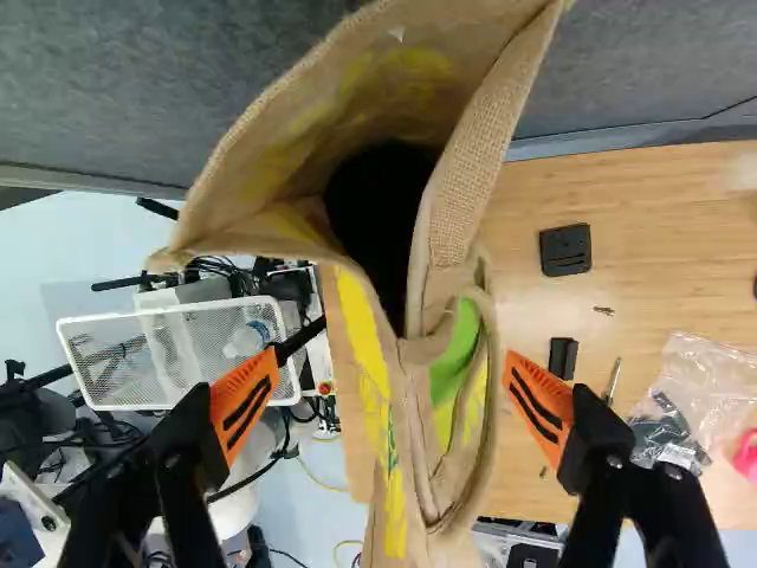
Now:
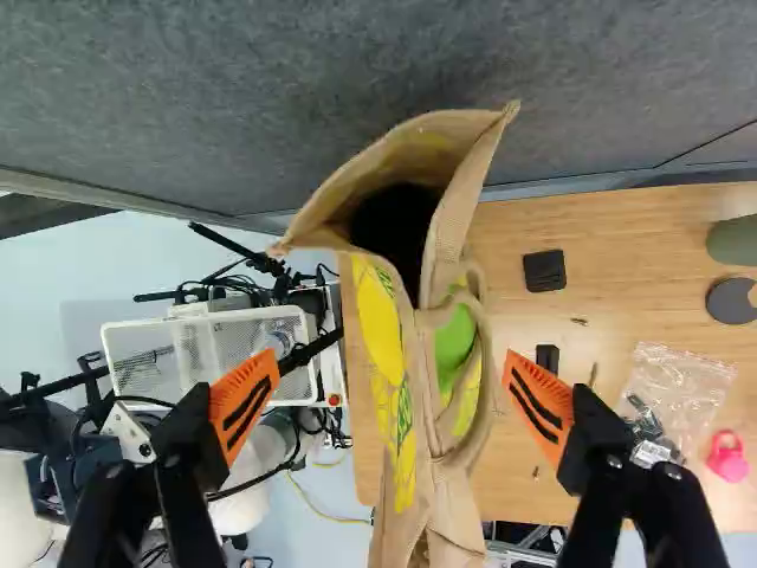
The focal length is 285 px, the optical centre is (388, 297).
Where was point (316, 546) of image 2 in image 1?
[319, 514]
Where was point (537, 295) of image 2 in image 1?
[555, 279]
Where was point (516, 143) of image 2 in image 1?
[543, 79]
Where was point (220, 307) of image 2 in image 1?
[191, 293]
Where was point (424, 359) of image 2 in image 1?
[413, 402]
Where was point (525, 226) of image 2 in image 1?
[543, 195]
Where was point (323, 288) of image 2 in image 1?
[306, 268]
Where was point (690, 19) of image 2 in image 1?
out of view
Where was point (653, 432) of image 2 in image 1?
[678, 433]
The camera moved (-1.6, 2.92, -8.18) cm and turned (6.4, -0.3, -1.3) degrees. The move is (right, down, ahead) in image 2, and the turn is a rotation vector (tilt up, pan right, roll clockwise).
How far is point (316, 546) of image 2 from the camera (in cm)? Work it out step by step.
In image 1: (319, 514)
Lens distortion: small
With the camera's turn undone = (319, 514) rotated by (-6.4, 0.3, 1.3) degrees = (308, 567)
Parallax in y = 567 − 546 = 21 px
Pixels from centre = 567 − 297 = 270 px
Depth = (focal length × move down − pixels from centre × move ahead) / parallax = (285 × 2.92 − 270 × (-8.18)) / 21 = (832.2 − (-2208.6)) / 21 = 3040.8 / 21 = 144.8 cm
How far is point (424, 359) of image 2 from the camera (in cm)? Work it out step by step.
In image 1: (413, 402)
Lens distortion: small
With the camera's turn undone = (413, 402) rotated by (-6.4, 0.3, 1.3) degrees = (413, 441)
Parallax in y = 441 − 359 = 82 px
Pixels from centre = 441 − 297 = 144 px
Depth = (focal length × move down − pixels from centre × move ahead) / parallax = (285 × 2.92 − 144 × (-8.18)) / 82 = (832.2 − (-1177.92)) / 82 = 2010.12 / 82 = 24.5 cm
